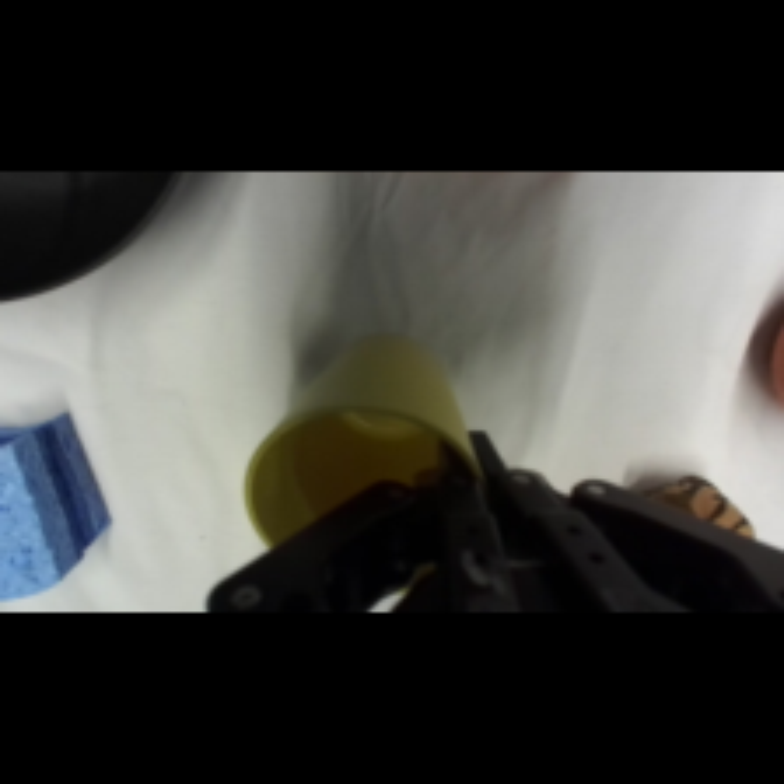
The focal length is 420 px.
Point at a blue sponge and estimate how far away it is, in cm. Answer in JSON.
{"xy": [54, 509], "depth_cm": 19.5}
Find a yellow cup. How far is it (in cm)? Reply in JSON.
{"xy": [386, 411], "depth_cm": 11.9}
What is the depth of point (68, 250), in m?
0.16
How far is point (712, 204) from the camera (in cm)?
21.1
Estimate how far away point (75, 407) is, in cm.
21.1
